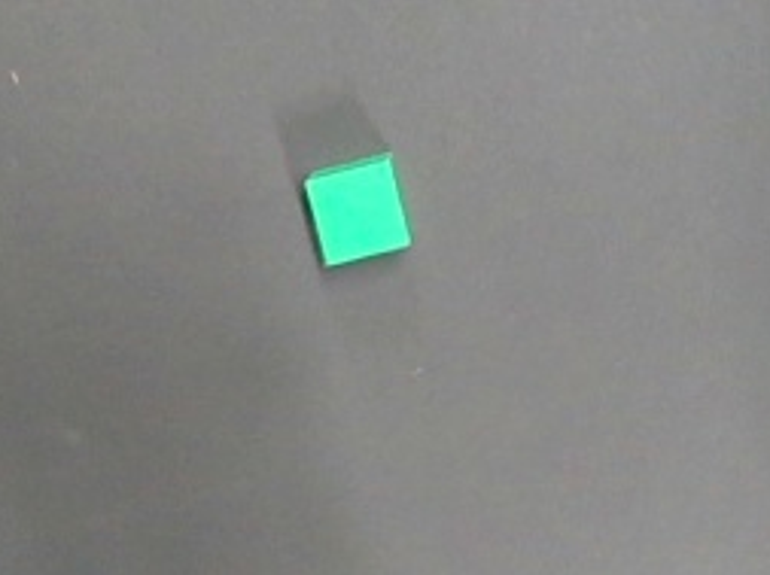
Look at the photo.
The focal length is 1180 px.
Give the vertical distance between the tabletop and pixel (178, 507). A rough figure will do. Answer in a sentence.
Relative to the tabletop, the height of pixel (178, 507) is 0 cm.
